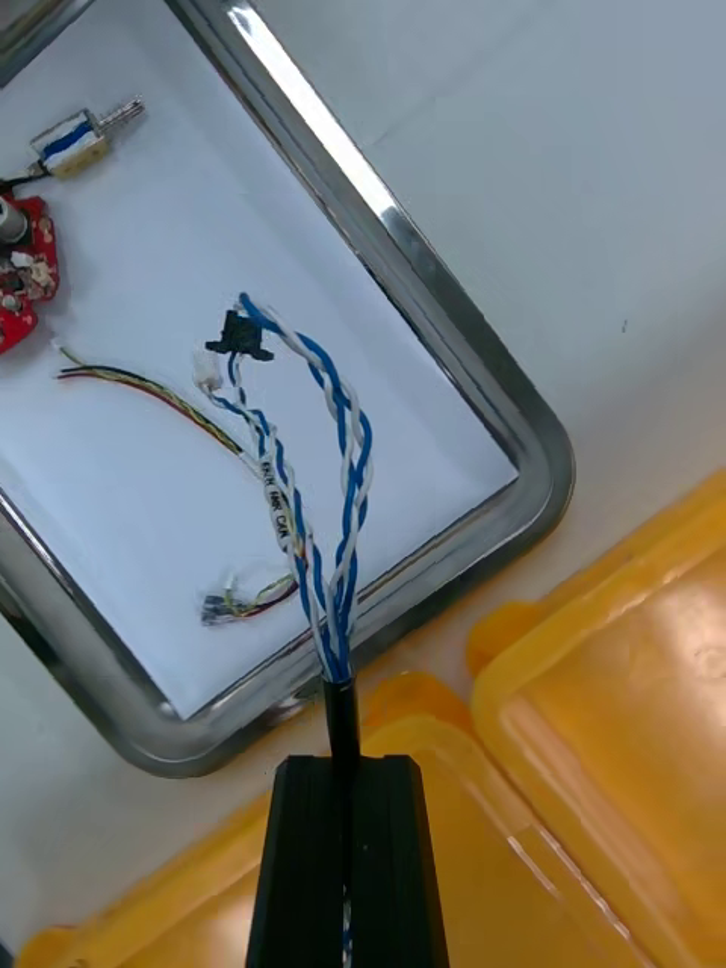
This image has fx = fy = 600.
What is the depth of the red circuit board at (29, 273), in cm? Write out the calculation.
Actual size ≈ 6.5 cm
Endpoints: (29, 198), (29, 333)
Apparent size = 333 − 198 = 135 px
Distance = focal length × actual size / apparent size = 600 × 6.5 / 135 = 28.9 cm
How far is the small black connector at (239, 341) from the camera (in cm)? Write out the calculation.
Actual size ≈ 2.6 cm
Endpoints: (222, 330), (268, 360)
Apparent size = √((268 − 222)² + (360 − 330)²) = 55 px
Distance = focal length × actual size / apparent size = 600 × 2.6 / 55 = 28.4 cm
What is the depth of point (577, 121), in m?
0.275
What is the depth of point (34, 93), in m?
0.281
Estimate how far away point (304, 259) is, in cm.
28.5
